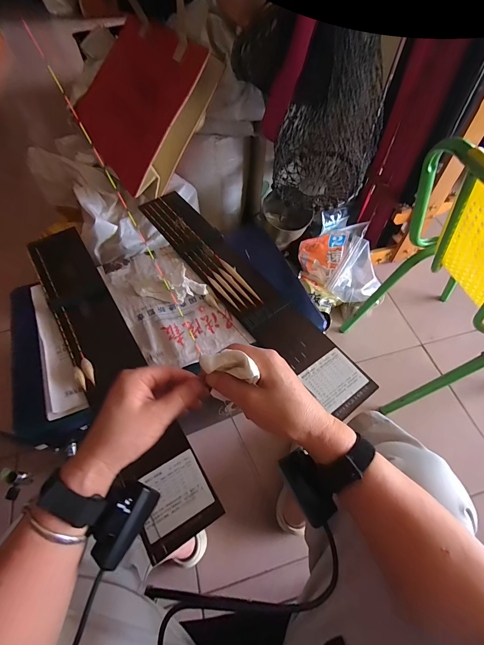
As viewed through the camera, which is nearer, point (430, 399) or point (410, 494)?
point (410, 494)

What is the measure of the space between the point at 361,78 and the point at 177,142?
0.427m

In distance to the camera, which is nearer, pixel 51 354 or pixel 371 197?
pixel 51 354

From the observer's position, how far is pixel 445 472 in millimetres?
333

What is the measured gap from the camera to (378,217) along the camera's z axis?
107.0 cm

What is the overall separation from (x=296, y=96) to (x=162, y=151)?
0.335 metres

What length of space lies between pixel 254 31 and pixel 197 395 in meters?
0.801

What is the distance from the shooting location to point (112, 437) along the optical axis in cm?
27.1

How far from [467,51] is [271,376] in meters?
0.897

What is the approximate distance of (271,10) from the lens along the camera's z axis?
2.162 ft

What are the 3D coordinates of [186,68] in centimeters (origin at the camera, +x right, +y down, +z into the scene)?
(-13.0, -59.6, 71.0)

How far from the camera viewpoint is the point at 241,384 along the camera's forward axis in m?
0.307

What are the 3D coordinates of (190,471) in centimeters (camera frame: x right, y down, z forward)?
(-7.0, 20.2, 41.1)

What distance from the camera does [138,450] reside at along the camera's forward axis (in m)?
0.286

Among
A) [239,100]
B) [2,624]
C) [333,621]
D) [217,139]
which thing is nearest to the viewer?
[2,624]

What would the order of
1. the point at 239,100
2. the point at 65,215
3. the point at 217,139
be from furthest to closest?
the point at 65,215
the point at 217,139
the point at 239,100

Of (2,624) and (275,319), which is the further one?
(275,319)

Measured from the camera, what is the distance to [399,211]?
3.072ft

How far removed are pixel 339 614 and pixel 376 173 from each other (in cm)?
113.2

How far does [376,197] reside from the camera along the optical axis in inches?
42.21

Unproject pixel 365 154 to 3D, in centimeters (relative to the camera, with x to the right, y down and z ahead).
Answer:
(30.9, -41.9, 75.4)

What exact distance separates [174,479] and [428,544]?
29.3cm

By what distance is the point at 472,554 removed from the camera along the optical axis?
0.791 feet
